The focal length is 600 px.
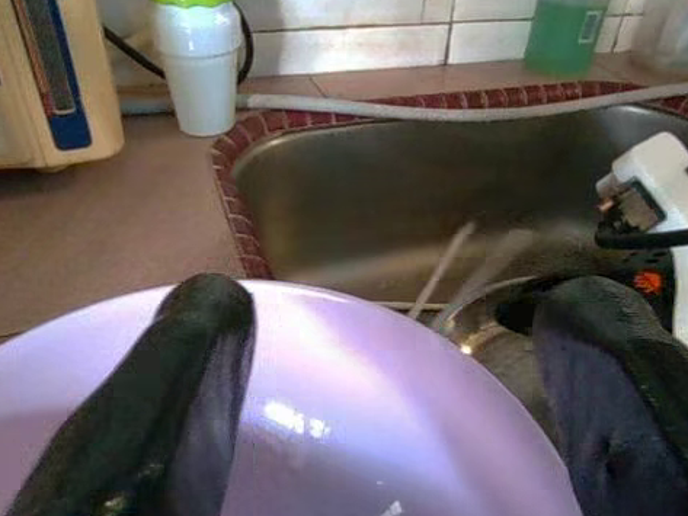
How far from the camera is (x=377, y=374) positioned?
16.5cm

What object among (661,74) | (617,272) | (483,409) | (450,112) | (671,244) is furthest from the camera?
(661,74)

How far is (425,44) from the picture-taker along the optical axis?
1.720 feet

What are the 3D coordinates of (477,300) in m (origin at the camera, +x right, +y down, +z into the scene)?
(0.092, 0.030, 0.403)

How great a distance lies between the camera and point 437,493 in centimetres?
15.5

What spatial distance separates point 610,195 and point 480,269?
26.7 centimetres

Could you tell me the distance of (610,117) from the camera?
0.511 meters

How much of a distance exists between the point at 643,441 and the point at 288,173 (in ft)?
1.223

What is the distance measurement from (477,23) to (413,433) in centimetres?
46.4

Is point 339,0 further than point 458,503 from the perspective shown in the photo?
Yes

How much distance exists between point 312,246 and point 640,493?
0.403 meters

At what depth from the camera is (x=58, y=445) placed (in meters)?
0.060

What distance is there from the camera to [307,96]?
1.426 feet

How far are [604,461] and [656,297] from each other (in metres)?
0.213

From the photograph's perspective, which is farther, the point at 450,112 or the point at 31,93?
the point at 450,112

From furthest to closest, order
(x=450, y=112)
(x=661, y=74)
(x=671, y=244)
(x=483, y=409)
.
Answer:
1. (x=661, y=74)
2. (x=450, y=112)
3. (x=671, y=244)
4. (x=483, y=409)

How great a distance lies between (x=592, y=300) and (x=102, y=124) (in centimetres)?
28.2

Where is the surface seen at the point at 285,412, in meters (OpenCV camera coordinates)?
(-0.018, 0.046, 0.173)

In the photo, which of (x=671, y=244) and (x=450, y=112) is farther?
(x=450, y=112)

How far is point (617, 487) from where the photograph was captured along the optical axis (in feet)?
0.235

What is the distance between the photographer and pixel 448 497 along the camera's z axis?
151mm

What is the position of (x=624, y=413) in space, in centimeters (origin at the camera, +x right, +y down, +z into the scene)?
(3.4, 1.9, 7.1)

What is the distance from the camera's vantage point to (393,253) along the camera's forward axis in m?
0.503
